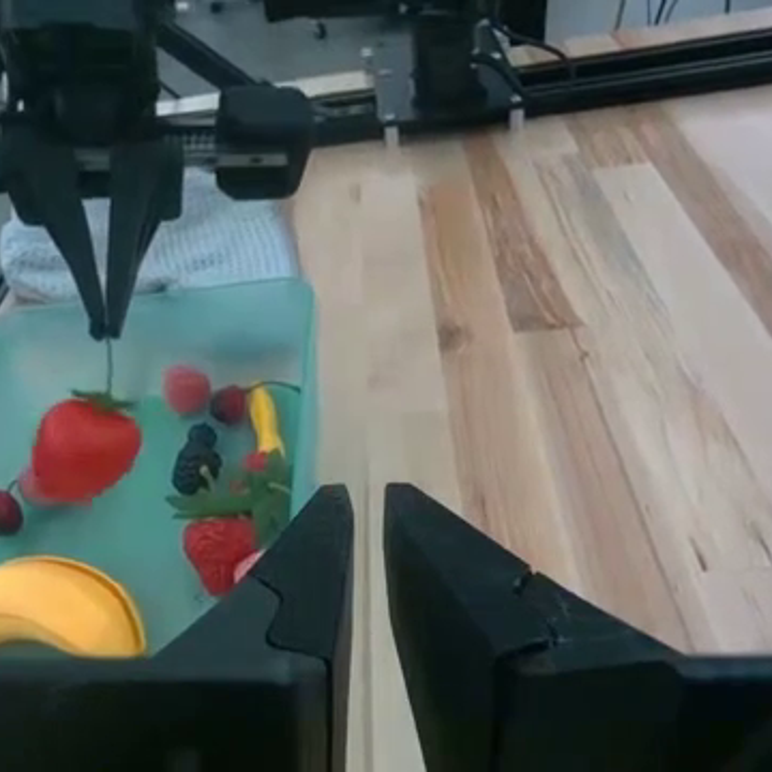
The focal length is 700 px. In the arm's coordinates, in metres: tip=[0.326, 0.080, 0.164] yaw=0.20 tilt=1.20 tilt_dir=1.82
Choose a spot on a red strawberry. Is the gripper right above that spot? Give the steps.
Red strawberry: pixel (219, 539)
Where the gripper would land: below the picture
Offset right in the picture ≈ -0.056 m
Offset up in the picture ≈ 0.084 m
Picture right, in the arm's axes = (cos(yaw), sin(yaw)) = (cos(0.20), sin(0.20)) = (0.980, 0.199)
Picture up, in the arm's axes = (-sin(yaw), cos(yaw)) = (-0.199, 0.980)
Move = offset right × picture right + offset up × picture up = -0.056 × (0.980, 0.199) + 0.084 × (-0.199, 0.980) = (-0.072, 0.071) m
New position = tip + move = (0.326, 0.080) + (-0.072, 0.071) = (0.254, 0.151) m
Length of the move = √((-0.072)² + 0.071²) = 0.101 m
Lined up (within 0.02 m)? 0.101 ≥ 0.02, so no
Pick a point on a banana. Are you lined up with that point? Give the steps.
Banana: pixel (43, 599)
Where the gripper would land: below the picture
Offset right in the picture ≈ -0.141 m
Offset up in the picture ≈ 0.089 m
Picture right, in the arm's axes = (cos(yaw), sin(yaw)) = (cos(0.20), sin(0.20)) = (0.980, 0.199)
Picture up, in the arm's axes = (-sin(yaw), cos(yaw)) = (-0.199, 0.980)
Move = offset right × picture right + offset up × picture up = -0.141 × (0.980, 0.199) + 0.089 × (-0.199, 0.980) = (-0.156, 0.059) m
New position = tip + move = (0.326, 0.080) + (-0.156, 0.059) = (0.170, 0.139) m
Length of the move = √((-0.156)² + 0.059²) = 0.167 m
Lined up (within 0.02 m)? 0.167 ≥ 0.02, so no
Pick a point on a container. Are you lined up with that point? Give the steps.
Container: pixel (234, 331)
Where the gripper would land: below the picture
Offset right in the picture ≈ -0.069 m
Offset up in the picture ≈ 0.251 m
Picture right, in the arm's axes = (cos(yaw), sin(yaw)) = (cos(0.20), sin(0.20)) = (0.980, 0.199)
Picture up, in the arm's axes = (-sin(yaw), cos(yaw)) = (-0.199, 0.980)
Move = offset right × picture right + offset up × picture up = -0.069 × (0.980, 0.199) + 0.251 × (-0.199, 0.980) = (-0.118, 0.232) m
New position = tip + move = (0.326, 0.080) + (-0.118, 0.232) = (0.208, 0.312) m
Length of the move = √((-0.118)² + 0.232²) = 0.260 m
Lined up (within 0.02 m)? 0.260 ≥ 0.02, so no
